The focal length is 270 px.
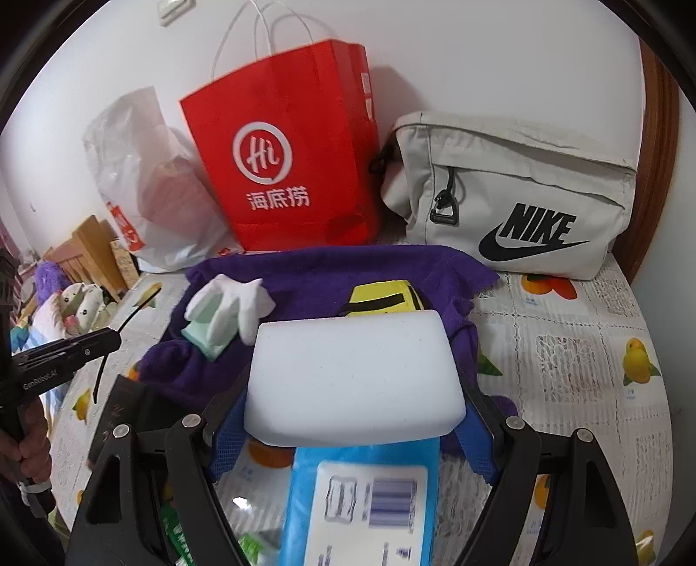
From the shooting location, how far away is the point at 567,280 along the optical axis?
0.271 m

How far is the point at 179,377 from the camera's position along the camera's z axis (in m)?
0.250

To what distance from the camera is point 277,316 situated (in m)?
0.296

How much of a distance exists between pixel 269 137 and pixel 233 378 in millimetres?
269

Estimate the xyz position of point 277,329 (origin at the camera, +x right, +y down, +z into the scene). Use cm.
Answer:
(-3.1, 1.4, 10.6)

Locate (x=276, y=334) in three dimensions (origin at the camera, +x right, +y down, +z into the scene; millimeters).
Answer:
(-31, 15, 104)

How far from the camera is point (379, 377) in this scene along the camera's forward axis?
0.089 metres

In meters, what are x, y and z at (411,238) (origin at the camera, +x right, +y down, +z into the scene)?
(0.073, -0.073, 0.329)

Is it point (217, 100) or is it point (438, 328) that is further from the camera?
point (217, 100)

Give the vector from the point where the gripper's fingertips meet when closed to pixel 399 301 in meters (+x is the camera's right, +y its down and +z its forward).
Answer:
(0.041, -0.031, 0.121)

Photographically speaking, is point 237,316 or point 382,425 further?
point 237,316

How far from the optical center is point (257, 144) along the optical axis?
26.8 cm

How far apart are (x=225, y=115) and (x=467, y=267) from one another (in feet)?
1.104

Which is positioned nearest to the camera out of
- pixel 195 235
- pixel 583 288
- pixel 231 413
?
pixel 231 413

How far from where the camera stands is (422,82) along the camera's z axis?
0.898 feet

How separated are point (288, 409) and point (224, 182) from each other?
1.146 feet

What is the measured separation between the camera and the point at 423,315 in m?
0.105

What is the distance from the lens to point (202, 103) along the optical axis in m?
0.233

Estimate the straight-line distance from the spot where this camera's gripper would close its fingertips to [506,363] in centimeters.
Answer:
17.0

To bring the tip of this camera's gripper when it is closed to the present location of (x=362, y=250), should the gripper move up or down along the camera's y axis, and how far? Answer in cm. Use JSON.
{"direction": "up", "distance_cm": 8.9}

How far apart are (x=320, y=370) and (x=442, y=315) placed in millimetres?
157

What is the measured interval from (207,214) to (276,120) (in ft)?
0.684

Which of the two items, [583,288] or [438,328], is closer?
[438,328]

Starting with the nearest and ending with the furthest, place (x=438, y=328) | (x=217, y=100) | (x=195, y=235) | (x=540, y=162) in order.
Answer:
(x=438, y=328) → (x=540, y=162) → (x=217, y=100) → (x=195, y=235)

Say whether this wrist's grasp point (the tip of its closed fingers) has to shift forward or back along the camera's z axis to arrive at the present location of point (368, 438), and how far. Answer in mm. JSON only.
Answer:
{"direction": "back", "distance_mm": 47}

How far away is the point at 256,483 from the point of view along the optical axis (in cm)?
17.5

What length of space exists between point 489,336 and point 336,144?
0.836ft
